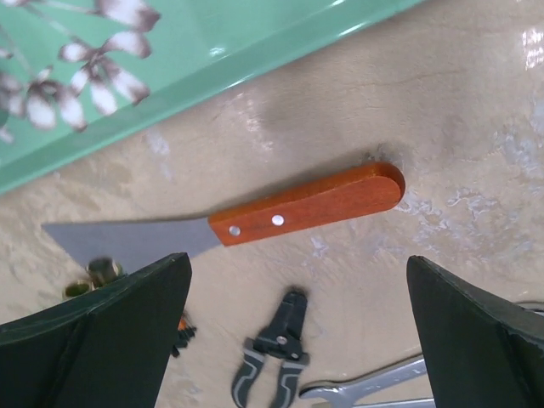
How far does the hand need to go straight ahead to be even with the green flowered tray near (75, 70)? Reply in plain English.

9.2 centimeters along the approach axis.

Checking alignment with the green flowered tray near (75, 70): does the arm go left or right? Reply in plain English.

It's left for the green flowered tray near (75, 70).

Tell me the sideways distance I'd have to cover to line up with the grey blade near (135, 242). Reply in plain English.

From here, 11.6 centimeters left.

Estimate how far from the lens the grey blade near (135, 242) is. Reply in plain English.

About 24.8 centimeters.

